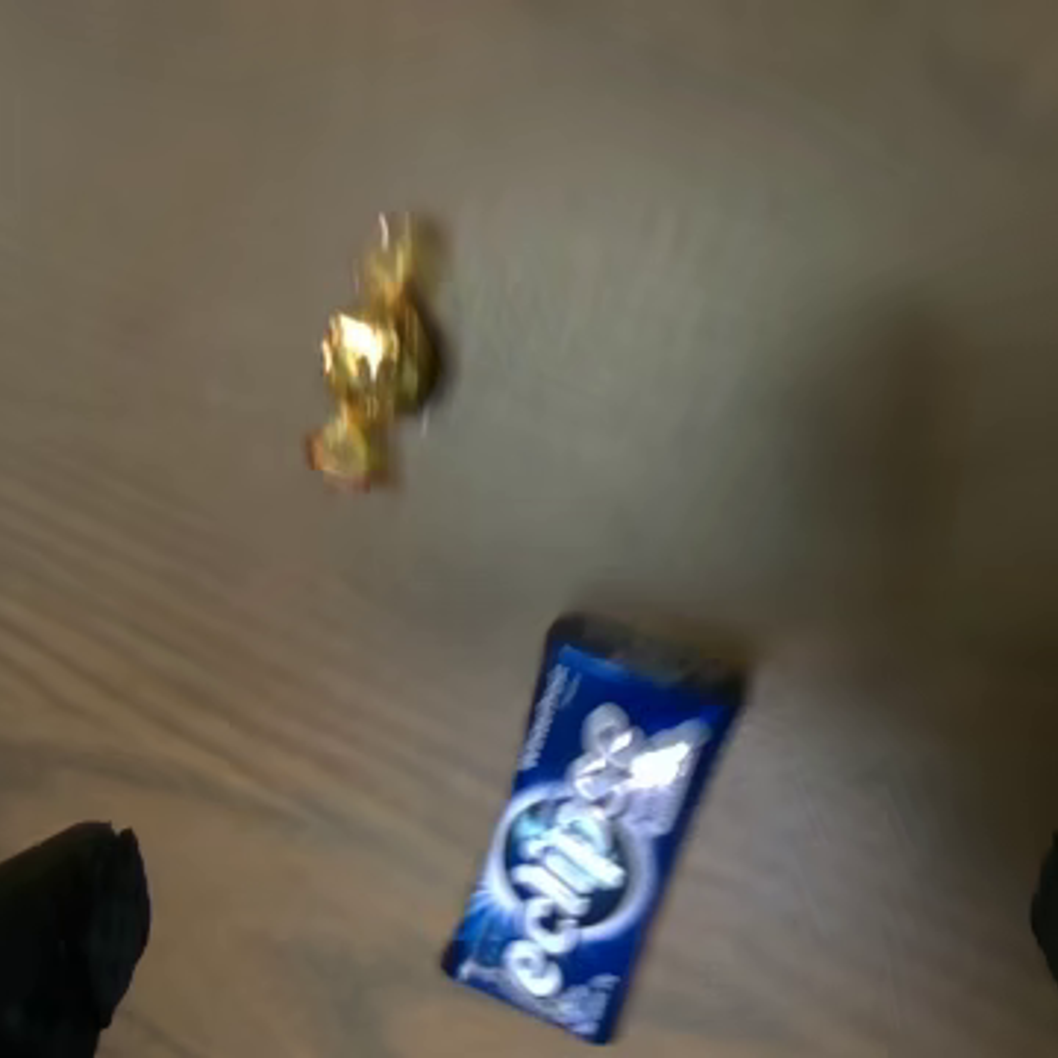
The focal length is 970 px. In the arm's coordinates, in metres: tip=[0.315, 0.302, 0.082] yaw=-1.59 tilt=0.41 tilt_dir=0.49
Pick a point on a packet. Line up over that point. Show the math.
Packet: pixel (592, 839)
Spot straight below the gripper: (706, 629)
Gap right in the picture ~ -0.018 m
Gap up in the picture ~ -0.038 m
Picture right, in the arm's axes = (cos(yaw), sin(yaw)) = (cos(-1.59), sin(-1.59)) = (-0.019, -1.000)
Picture up, in the arm's axes = (-sin(yaw), cos(yaw)) = (1.000, -0.019)
Move = gap right * picture right + gap up * picture up = -0.018 * (-0.019, -1.000) + (-0.038) * (1.000, -0.019) = (-0.038, 0.019) m
Target = tip + move = (0.315, 0.302) + (-0.038, 0.019) = (0.277, 0.321) m
Length of the move = sqrt((-0.038)**2 + 0.019**2) = 0.042 m
Lined up before the move (within 0.02 m)? 0.042 >= 0.02, so no
